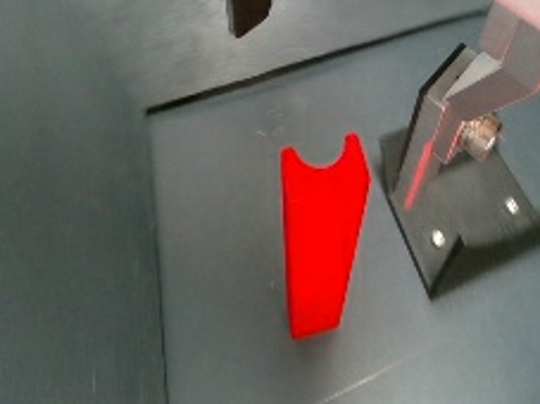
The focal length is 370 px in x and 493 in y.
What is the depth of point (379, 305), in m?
0.298
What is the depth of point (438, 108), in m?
0.101
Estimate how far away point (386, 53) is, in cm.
43.3
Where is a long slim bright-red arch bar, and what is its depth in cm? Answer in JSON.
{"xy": [322, 207], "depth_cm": 17.3}
